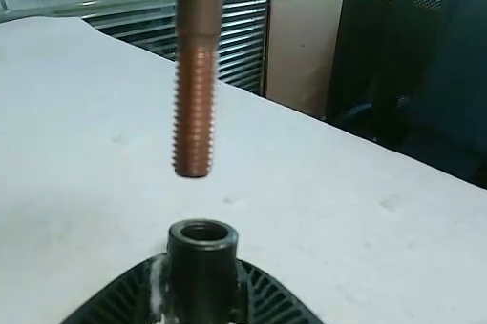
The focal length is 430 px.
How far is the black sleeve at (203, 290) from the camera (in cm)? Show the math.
Actual size ≈ 2.3 cm
Endpoints: (160, 284), (237, 296)
Size in pixels = sqrt((237 - 160)^2 + (296 - 284)^2) = 78 px
Depth = focal length * actual size / size in pixels = 430 * 2.3 / 78 = 12.7 cm
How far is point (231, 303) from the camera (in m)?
0.125
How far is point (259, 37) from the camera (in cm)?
116.5
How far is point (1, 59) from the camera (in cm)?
52.8
